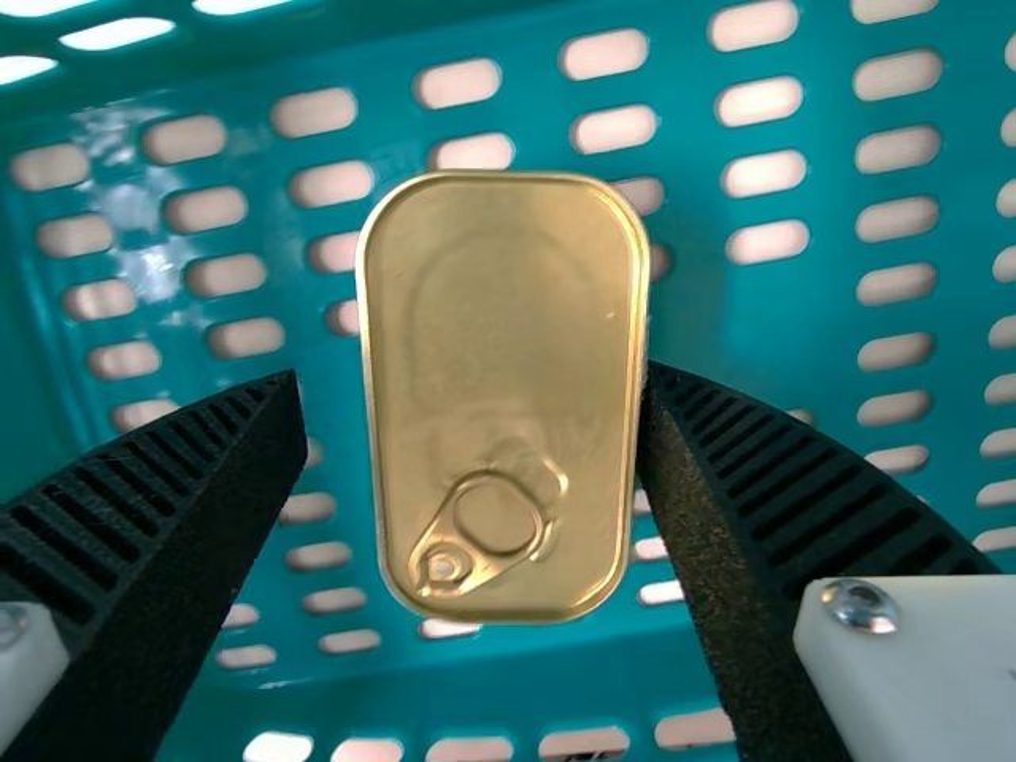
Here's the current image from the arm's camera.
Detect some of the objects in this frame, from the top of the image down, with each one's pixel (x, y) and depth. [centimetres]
- teal plastic basket: [824, 191]; 16.5 cm
- gold sardine can: [502, 313]; 12.2 cm

